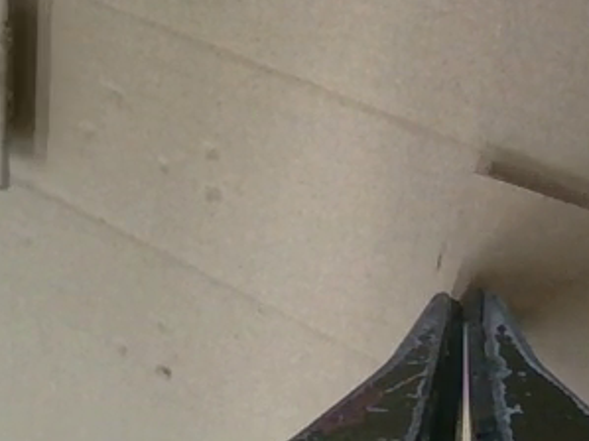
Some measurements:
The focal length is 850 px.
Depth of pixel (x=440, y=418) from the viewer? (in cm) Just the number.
8.9
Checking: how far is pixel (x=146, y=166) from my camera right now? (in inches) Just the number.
7.7
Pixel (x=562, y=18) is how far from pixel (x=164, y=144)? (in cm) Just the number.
9.3
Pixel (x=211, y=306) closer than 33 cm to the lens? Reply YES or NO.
YES
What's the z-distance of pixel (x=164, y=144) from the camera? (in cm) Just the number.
19.0
